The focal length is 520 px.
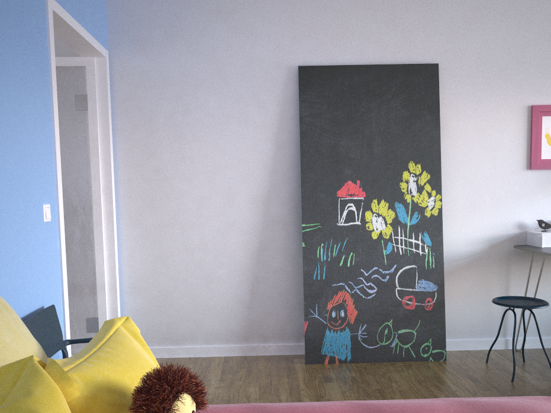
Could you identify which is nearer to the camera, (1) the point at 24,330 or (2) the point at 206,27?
(1) the point at 24,330

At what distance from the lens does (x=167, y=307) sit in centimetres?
366

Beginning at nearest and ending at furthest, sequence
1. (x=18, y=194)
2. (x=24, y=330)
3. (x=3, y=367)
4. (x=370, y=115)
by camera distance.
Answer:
(x=3, y=367), (x=24, y=330), (x=18, y=194), (x=370, y=115)

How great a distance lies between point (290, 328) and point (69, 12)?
2418 mm

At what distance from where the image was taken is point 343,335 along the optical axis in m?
3.50

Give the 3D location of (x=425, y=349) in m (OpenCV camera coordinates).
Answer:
(1.01, 0.97, 3.51)

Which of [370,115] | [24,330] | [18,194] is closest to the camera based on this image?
[24,330]

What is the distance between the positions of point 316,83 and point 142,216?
1.51m

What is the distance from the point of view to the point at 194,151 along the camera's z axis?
143 inches

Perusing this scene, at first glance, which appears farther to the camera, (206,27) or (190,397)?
(206,27)

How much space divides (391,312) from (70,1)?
2.71 meters

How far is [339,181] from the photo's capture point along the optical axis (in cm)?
358

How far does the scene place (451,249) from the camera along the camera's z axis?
3.73 metres

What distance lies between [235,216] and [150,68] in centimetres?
116

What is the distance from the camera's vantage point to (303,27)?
3.65 m

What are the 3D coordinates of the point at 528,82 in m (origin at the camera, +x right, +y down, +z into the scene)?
(1.74, -0.85, 3.71)

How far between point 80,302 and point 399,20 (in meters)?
2.91

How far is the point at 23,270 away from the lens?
217cm

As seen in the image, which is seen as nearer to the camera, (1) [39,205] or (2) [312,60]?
(1) [39,205]

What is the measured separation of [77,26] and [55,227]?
1.18 metres

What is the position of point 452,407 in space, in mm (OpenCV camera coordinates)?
(567, 645, 1655)

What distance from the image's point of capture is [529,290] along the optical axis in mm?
3758

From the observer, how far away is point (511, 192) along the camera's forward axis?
3.73 metres
